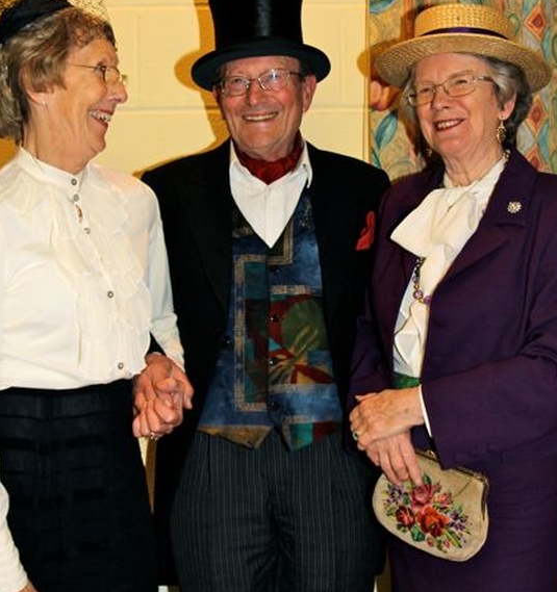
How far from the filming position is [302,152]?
6.78 ft

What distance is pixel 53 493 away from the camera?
5.22 feet

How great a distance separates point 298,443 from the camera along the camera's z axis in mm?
1879

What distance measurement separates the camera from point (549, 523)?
1677mm

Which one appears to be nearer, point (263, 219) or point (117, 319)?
point (117, 319)

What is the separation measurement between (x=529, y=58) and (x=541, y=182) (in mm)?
264

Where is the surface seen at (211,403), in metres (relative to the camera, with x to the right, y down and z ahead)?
(-0.14, 0.22, 1.92)

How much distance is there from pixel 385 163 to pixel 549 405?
0.87 m

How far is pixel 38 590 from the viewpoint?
1.60 meters

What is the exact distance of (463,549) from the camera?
5.41 feet

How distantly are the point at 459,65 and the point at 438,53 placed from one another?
0.05 metres

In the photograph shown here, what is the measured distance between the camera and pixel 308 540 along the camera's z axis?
189cm

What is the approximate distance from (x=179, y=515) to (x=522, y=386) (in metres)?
0.78

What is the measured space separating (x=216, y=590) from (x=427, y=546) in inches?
18.6

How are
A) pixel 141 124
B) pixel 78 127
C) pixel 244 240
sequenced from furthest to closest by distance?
pixel 141 124
pixel 244 240
pixel 78 127

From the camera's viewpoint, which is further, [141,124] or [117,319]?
[141,124]

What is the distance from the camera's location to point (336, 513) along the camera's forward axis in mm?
1895

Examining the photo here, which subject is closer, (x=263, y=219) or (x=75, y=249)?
(x=75, y=249)

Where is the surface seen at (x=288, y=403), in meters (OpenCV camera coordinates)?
(0.02, 0.22, 1.88)

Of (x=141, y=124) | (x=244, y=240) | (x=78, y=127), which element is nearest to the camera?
(x=78, y=127)

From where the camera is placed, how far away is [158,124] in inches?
98.2

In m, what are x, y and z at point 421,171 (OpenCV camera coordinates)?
(0.35, -0.30, 2.24)

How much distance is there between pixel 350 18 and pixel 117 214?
1.00 meters
